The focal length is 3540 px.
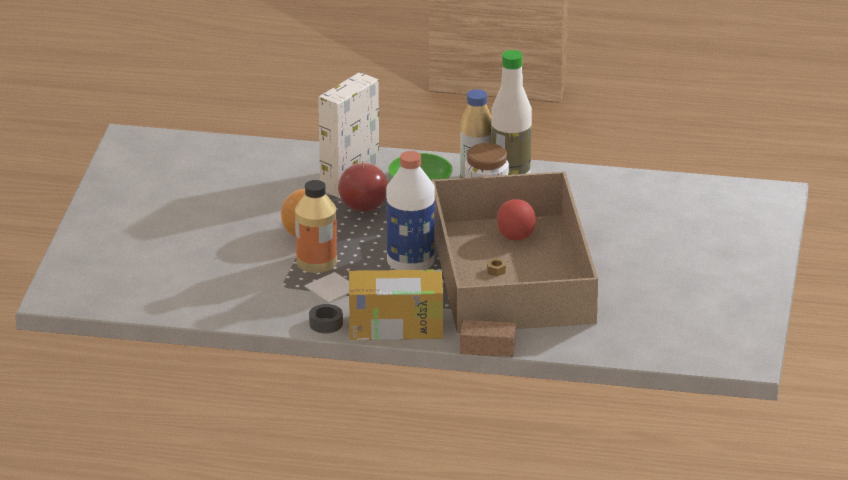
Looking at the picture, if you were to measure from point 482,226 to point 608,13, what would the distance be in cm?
258.2

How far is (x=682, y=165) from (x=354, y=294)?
2348mm

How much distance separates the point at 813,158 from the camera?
7221mm

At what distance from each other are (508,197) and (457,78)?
7.231 ft

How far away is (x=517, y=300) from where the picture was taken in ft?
16.344

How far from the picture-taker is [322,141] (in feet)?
17.332

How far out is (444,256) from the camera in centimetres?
509.8

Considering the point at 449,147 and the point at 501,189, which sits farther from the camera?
the point at 449,147

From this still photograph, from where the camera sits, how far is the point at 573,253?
16.974ft

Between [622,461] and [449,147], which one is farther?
[449,147]

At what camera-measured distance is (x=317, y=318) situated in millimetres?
4997

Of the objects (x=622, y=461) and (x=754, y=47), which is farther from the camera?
(x=754, y=47)

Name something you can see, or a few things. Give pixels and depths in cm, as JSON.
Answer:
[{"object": "box", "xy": [348, 128], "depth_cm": 527.1}]

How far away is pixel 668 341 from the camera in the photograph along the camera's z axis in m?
4.981

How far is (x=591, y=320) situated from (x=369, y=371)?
1585 millimetres

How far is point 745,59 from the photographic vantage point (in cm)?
757.7

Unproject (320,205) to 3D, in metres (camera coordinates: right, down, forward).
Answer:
(-0.149, -0.050, 5.088)

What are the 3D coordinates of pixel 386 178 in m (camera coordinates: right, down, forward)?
(-0.056, -0.091, 5.266)
